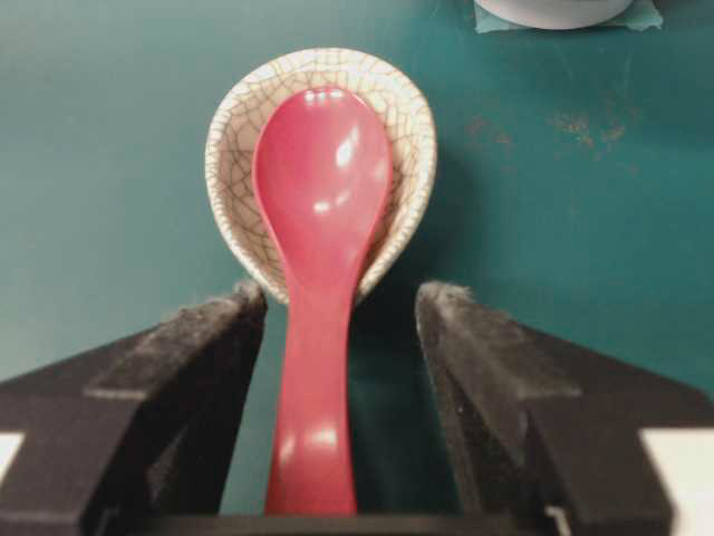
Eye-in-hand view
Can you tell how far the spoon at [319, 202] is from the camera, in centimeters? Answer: 19.3 centimeters
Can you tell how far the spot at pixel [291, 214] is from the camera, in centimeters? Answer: 18.9 centimeters
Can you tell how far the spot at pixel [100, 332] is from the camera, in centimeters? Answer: 19.6 centimeters
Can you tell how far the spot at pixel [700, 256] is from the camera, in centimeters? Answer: 19.6 centimeters
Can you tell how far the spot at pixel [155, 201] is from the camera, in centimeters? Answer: 22.2 centimeters
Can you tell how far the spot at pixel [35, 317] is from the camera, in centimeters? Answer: 20.1 centimeters
